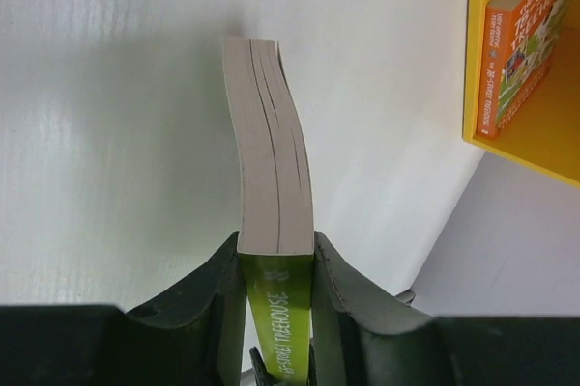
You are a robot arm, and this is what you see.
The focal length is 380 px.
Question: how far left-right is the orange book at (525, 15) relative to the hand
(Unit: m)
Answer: Right by 0.235 meters.

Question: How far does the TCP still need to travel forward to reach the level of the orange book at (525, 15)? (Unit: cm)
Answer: About 28.0 centimeters.

